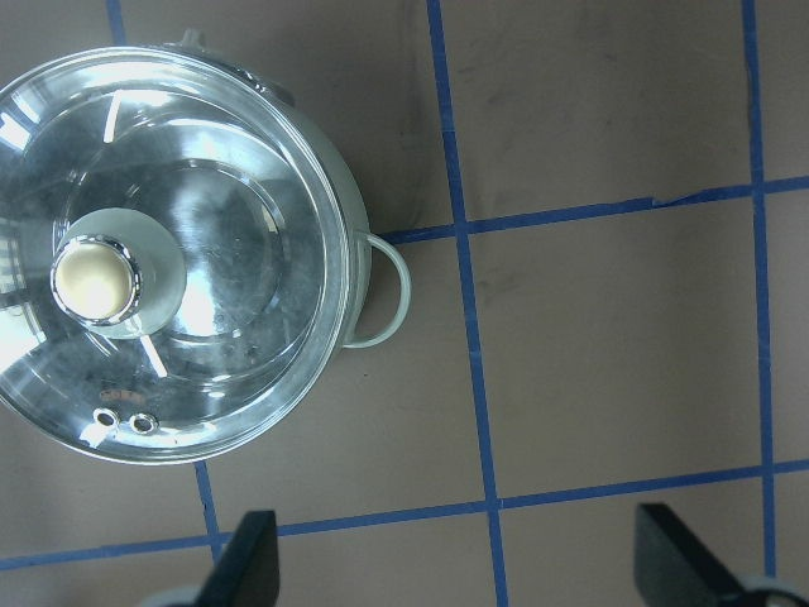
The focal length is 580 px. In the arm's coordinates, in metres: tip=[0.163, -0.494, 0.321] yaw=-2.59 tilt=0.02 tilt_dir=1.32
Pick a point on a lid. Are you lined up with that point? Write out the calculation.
Lid: at (197, 278)
Where the gripper would land: (428, 332)
Error right in the picture ≈ -0.142 m
Error up in the picture ≈ 0.055 m
Picture right, in the arm's axes = (cos(yaw), sin(yaw)) = (cos(-2.59), sin(-2.59)) = (-0.852, -0.524)
Picture up, in the arm's axes = (-sin(yaw), cos(yaw)) = (0.524, -0.852)
Move = error right × picture right + error up × picture up = -0.142 × (-0.852, -0.524) + 0.055 × (0.524, -0.852) = (0.150, 0.028) m
New position = tip + move = (0.163, -0.494) + (0.150, 0.028) = (0.313, -0.466) m
Distance to move = √(0.150² + 0.028²) = 0.153 m
Lined up (within 0.02 m)? 0.153 ≥ 0.02, so no
